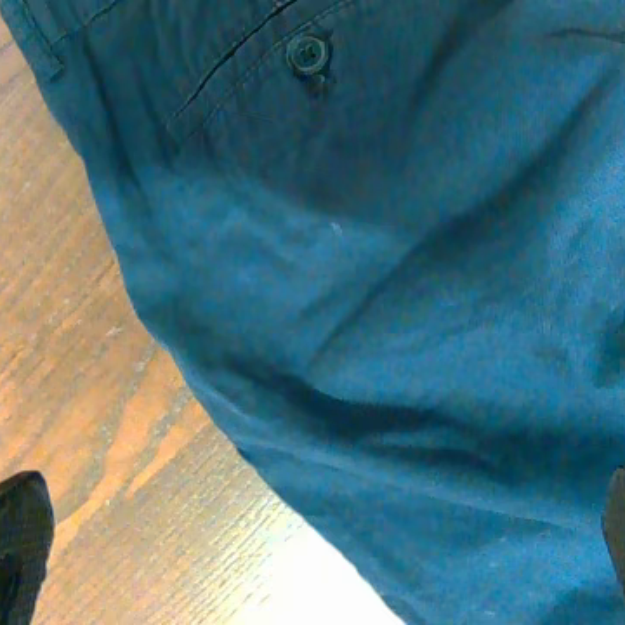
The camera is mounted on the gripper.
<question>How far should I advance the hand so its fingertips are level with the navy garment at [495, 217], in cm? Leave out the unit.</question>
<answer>10.6</answer>
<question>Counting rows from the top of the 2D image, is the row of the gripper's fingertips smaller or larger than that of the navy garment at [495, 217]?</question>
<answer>larger</answer>
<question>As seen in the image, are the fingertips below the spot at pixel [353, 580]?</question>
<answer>no</answer>
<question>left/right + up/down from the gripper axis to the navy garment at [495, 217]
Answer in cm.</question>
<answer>right: 5.5 / up: 2.3</answer>
